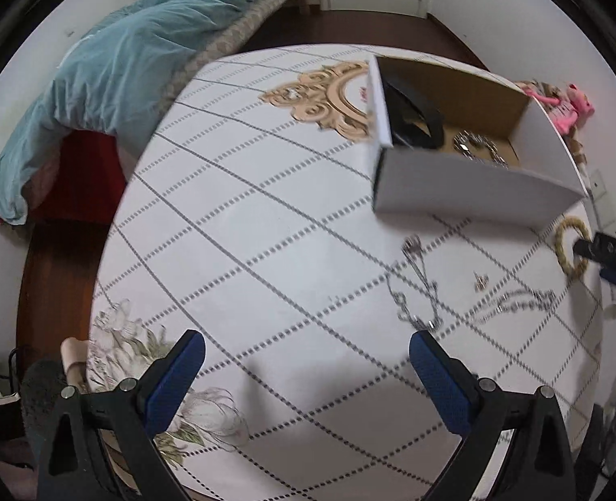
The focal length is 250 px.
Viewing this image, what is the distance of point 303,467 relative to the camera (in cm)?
12.4

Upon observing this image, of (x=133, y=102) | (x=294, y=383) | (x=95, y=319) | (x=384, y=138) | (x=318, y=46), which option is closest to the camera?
(x=384, y=138)

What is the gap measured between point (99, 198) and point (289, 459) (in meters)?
0.587

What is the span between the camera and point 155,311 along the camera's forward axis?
0.175 m

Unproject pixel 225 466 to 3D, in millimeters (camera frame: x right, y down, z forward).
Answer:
(-62, 162, 126)

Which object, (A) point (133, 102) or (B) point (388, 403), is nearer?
(B) point (388, 403)

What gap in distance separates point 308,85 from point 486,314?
11.72 inches

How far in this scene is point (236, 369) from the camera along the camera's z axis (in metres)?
0.154

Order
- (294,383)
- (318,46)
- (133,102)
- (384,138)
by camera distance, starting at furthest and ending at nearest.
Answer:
(318,46) → (133,102) → (294,383) → (384,138)

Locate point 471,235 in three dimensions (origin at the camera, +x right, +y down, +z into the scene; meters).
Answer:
(0.131, -0.013, 0.168)

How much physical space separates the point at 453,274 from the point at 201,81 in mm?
411

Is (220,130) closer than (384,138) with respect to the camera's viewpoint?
No

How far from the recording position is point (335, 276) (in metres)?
0.170

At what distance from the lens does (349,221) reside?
0.600 feet

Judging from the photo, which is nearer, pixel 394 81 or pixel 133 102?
pixel 394 81

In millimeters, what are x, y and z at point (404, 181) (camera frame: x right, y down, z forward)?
(59, -43, 141)

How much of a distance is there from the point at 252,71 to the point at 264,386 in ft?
1.237

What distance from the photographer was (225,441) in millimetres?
135

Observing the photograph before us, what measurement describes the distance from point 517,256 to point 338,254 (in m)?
0.158

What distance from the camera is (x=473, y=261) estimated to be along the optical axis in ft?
0.527

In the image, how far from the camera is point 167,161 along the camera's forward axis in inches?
9.20

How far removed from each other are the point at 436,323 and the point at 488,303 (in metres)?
0.049

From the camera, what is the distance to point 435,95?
17.8 cm
